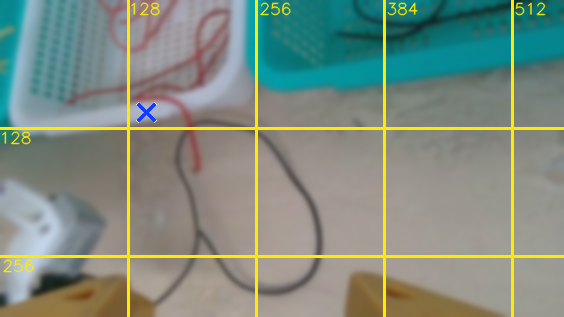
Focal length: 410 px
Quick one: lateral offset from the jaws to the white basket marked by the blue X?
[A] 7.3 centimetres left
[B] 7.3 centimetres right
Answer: A
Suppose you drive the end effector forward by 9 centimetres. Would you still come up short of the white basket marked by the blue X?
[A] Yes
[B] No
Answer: A
